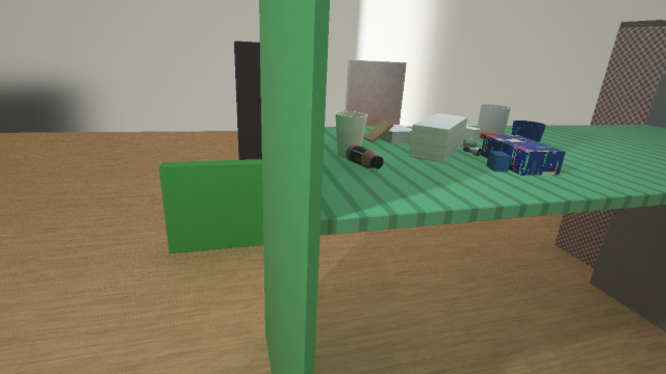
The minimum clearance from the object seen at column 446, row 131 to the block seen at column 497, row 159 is 10.0 cm.
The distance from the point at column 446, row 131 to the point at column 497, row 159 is 14.1 cm.
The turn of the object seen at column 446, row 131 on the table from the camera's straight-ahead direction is 28 degrees.
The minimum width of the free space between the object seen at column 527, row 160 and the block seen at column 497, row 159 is 1.1 cm.
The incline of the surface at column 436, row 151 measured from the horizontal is 90 degrees.
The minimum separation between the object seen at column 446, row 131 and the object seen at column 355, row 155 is 14.8 cm.
